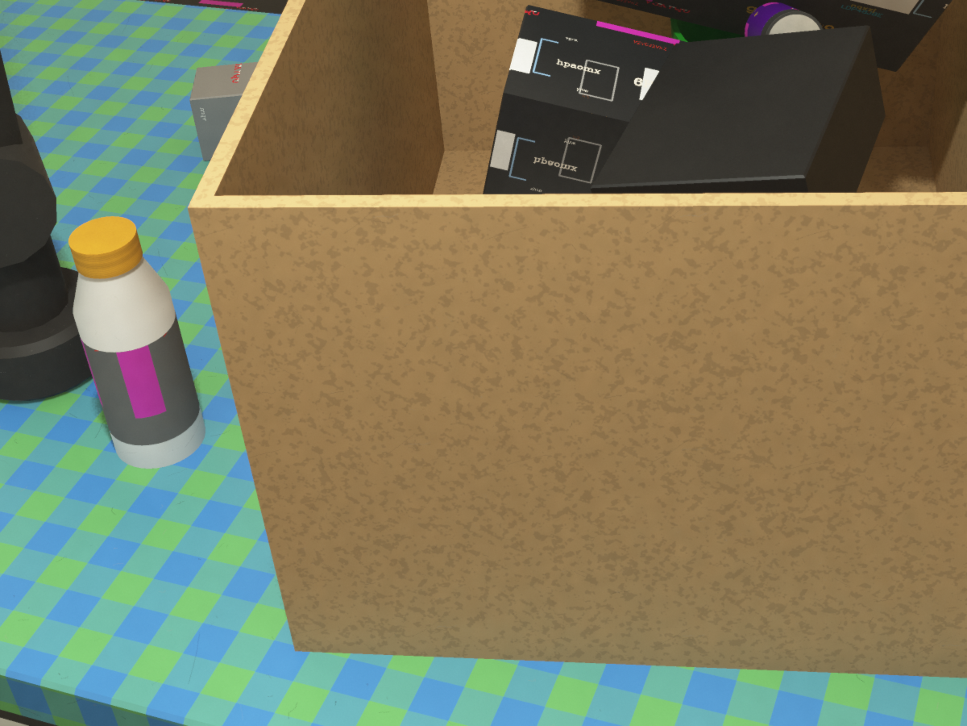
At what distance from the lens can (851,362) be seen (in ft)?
1.695

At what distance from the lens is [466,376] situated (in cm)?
54.1

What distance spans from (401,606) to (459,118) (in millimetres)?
394

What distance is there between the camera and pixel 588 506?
573mm

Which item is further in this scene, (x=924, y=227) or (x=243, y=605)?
(x=243, y=605)

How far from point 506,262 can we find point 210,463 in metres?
0.285

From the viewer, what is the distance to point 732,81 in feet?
1.974

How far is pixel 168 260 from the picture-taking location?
2.897 ft

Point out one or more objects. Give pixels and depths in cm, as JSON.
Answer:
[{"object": "bottle", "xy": [134, 347], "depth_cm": 70.0}]

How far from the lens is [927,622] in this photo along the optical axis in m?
0.590

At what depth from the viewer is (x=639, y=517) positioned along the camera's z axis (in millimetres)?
574

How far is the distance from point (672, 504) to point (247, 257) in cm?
17.8

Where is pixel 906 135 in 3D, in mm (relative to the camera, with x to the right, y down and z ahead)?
(245, -132, 901)

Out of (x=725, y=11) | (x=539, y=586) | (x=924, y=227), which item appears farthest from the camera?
(x=725, y=11)

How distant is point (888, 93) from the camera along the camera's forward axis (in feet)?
2.904

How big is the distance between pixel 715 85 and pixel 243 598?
0.965 feet

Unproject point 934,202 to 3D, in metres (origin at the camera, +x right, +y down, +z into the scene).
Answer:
(0.138, -0.049, 0.476)

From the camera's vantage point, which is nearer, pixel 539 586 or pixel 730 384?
pixel 730 384
